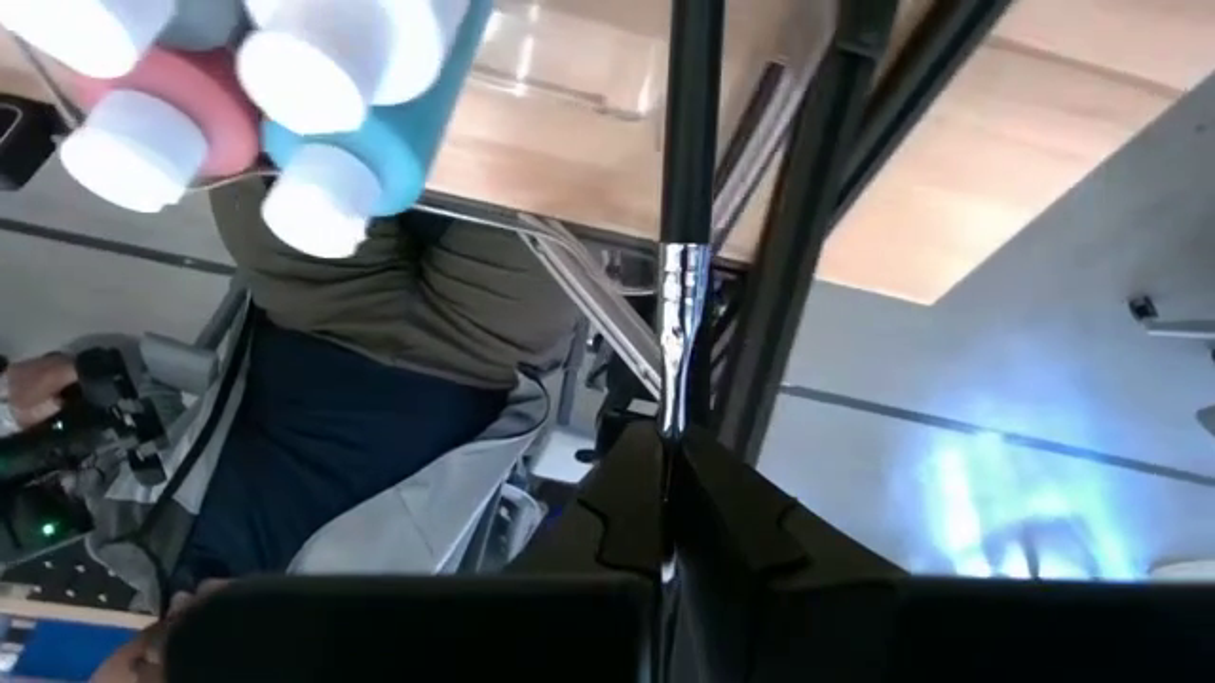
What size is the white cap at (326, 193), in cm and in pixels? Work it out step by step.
Physical size: about 3.3 cm
Opposite edges: (299, 248), (348, 152)
Size in the image = sqrt((348 - 299)^2 + (248 - 152)^2) = 108 px
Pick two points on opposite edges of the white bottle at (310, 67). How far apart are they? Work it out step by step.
Physical size: about 4.7 cm
Opposite edges: (238, 67), (441, 67)
Size in the image = 441 - 238 = 203 px
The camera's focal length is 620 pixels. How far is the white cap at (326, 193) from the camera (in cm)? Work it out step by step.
Distance from the camera = focal length * physical size / size in the image = 620 * 3.3 / 108 = 18.9 cm
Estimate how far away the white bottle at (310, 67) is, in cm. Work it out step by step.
Distance from the camera = focal length * physical size / size in the image = 620 * 4.7 / 203 = 14.4 cm
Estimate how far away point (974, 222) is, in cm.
37.0
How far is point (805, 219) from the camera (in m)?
0.238
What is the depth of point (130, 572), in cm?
87.1
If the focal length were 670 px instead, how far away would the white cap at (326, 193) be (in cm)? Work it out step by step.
Distance from the camera = focal length * physical size / size in the image = 670 * 3.3 / 108 = 20.5 cm
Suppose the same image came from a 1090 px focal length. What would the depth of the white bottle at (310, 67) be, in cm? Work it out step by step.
Distance from the camera = focal length * physical size / size in the image = 1090 * 4.7 / 203 = 25.2 cm
